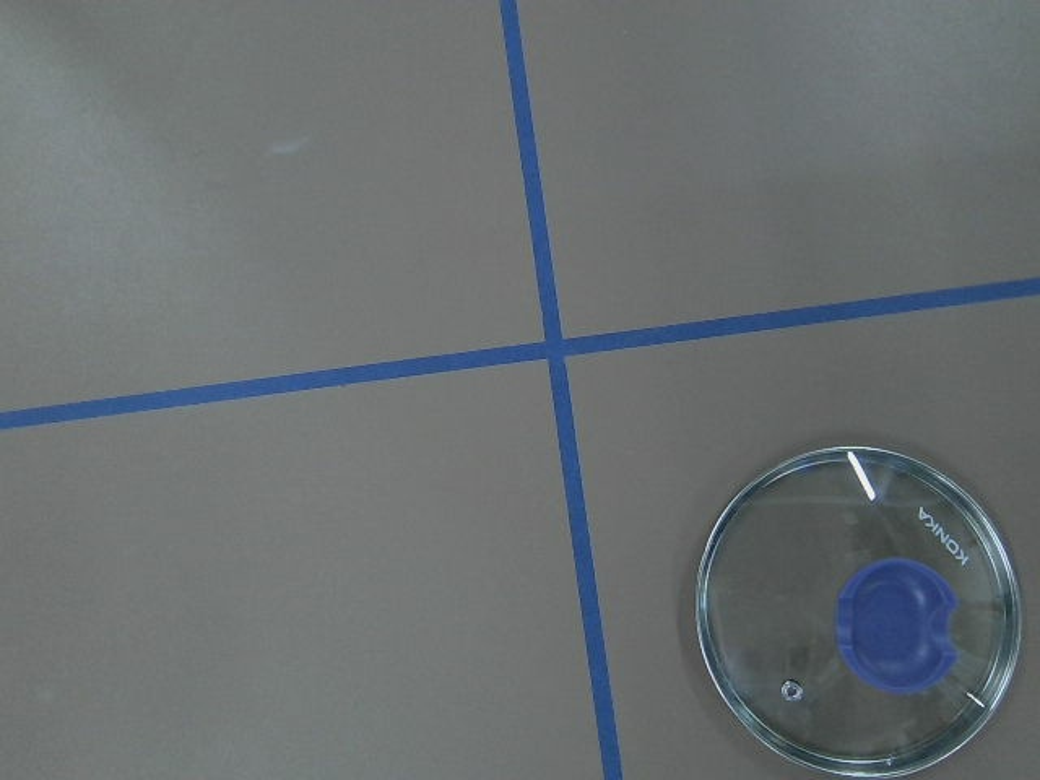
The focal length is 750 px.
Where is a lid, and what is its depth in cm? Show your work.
Position in the image: (862, 624)
Edges: (697, 611), (1019, 611)
Size in pixels = 1019 - 697 = 322 px
Physical size ≈ 17.4 cm
Depth = focal length · physical size / size in pixels = 750 · 17.4 / 322 = 40.5 cm
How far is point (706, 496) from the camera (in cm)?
43.0
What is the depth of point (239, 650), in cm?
42.6
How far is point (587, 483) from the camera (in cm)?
43.2
